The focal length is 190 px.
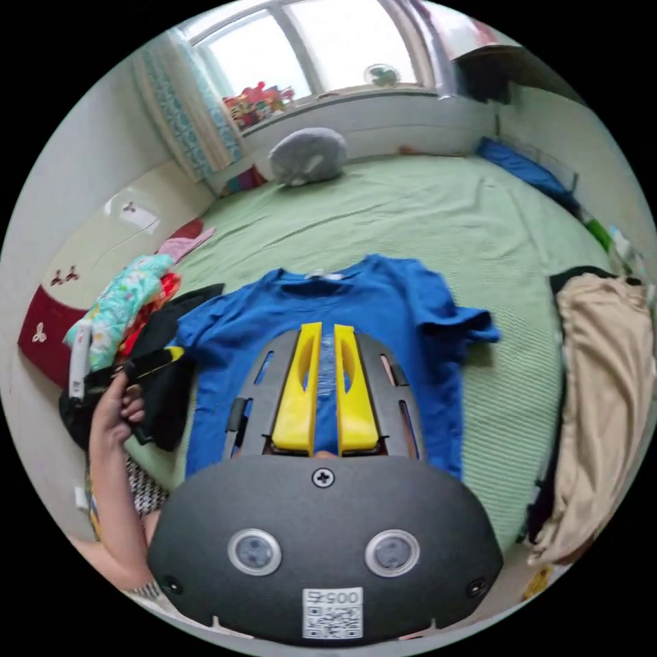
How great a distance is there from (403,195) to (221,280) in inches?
22.94

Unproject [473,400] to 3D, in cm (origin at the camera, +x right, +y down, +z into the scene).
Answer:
(16.3, 7.7, 17.3)

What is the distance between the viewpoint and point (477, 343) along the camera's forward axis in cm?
20.0

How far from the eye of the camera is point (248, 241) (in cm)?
54.2

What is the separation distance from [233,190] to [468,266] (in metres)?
1.561

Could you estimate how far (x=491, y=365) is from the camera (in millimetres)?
183

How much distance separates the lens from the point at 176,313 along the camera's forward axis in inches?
15.12

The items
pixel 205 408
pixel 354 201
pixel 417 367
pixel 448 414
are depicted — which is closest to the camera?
pixel 448 414

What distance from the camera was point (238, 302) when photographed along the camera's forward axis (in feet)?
1.125

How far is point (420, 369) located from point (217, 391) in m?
0.312

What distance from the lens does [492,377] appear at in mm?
176

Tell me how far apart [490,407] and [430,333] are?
0.378 feet

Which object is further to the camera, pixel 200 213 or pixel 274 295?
pixel 200 213

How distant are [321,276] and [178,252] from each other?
0.901 m

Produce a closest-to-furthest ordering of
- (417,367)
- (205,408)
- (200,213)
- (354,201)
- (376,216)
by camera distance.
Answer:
(417,367) < (205,408) < (376,216) < (354,201) < (200,213)

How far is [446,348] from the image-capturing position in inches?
7.50

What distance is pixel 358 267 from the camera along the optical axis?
0.328 meters

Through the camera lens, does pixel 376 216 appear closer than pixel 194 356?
No

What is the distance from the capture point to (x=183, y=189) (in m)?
0.856

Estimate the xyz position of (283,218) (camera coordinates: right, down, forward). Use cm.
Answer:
(-15.8, -38.3, 56.6)

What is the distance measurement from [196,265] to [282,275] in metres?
0.517

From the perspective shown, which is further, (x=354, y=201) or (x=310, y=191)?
(x=310, y=191)

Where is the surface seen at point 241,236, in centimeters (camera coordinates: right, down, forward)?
(-32.2, -34.6, 59.4)
